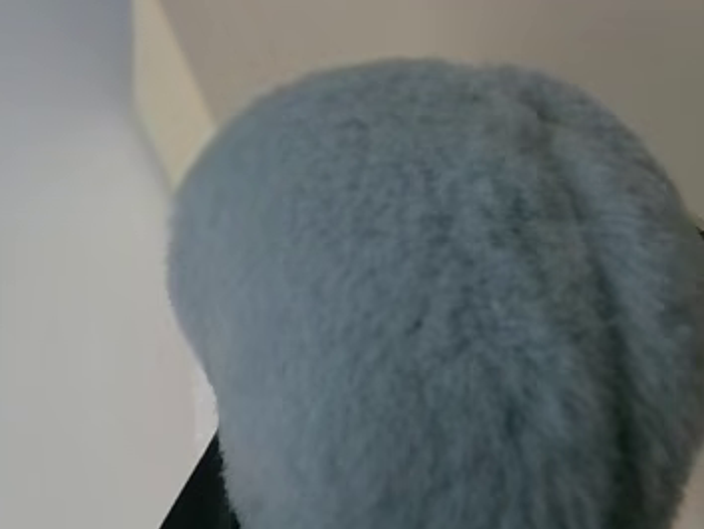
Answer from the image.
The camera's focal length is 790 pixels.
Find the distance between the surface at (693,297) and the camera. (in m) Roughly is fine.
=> 0.07
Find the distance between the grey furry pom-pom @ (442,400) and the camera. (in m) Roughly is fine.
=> 0.06
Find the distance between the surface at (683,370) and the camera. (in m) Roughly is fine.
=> 0.06
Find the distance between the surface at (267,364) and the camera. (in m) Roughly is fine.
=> 0.06
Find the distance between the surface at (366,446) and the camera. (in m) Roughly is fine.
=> 0.06
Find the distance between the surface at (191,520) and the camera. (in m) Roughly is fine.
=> 0.07
